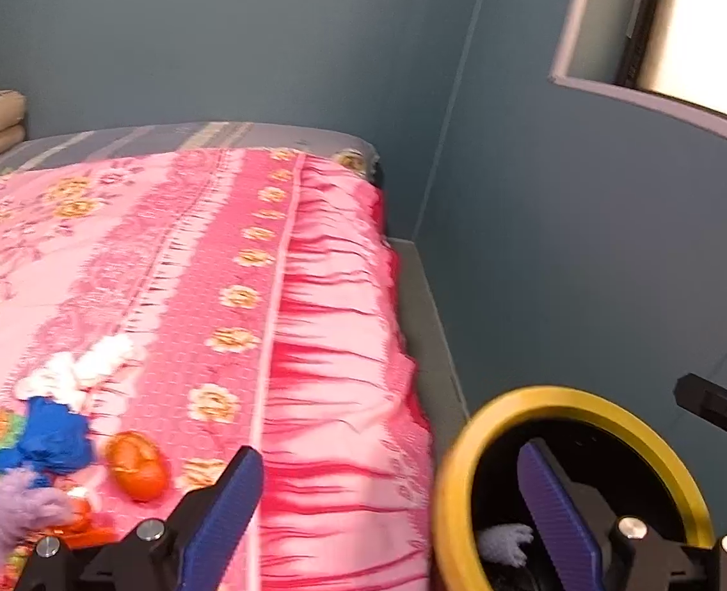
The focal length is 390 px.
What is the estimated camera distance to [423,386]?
1.09m

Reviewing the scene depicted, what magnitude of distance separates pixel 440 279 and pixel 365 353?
40.91 inches

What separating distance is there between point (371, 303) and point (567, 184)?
1.626 ft

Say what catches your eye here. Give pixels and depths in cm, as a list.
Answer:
- pink bedspread (288, 321): 46.2 cm
- white wad (76, 369): 31.6 cm
- orange peel (137, 465): 24.4 cm

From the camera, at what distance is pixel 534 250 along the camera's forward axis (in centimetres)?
81.1

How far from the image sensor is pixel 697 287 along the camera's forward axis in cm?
36.5

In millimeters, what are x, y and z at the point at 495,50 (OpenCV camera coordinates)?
(425, -860, 1109)

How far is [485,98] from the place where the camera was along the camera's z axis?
117.6cm

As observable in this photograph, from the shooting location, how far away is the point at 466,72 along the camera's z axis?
139.5 cm

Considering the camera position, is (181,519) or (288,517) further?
(288,517)

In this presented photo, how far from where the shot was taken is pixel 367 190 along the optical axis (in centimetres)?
84.5

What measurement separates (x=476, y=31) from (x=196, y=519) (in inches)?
68.32

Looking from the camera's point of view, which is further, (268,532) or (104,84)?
(104,84)

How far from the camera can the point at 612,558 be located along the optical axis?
0.06 meters

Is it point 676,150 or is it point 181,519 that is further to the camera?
point 676,150

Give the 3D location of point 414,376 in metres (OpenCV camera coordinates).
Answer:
(0.063, 0.099, 0.478)

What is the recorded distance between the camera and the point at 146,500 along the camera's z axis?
0.24 meters

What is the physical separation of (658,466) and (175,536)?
0.41m
